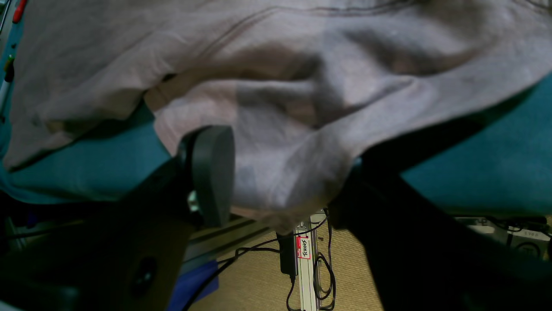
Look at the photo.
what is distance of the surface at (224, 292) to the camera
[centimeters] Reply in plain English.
The surface at (224, 292) has a depth from the camera of 105.9 centimeters.
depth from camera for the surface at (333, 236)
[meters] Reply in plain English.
From where the picture was taken, the surface at (333, 236) is about 0.857 meters away.
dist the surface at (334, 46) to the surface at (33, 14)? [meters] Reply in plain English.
A straight line from the surface at (334, 46) to the surface at (33, 14) would be 0.323 meters long.
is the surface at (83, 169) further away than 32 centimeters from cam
No
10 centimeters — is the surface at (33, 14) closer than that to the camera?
No
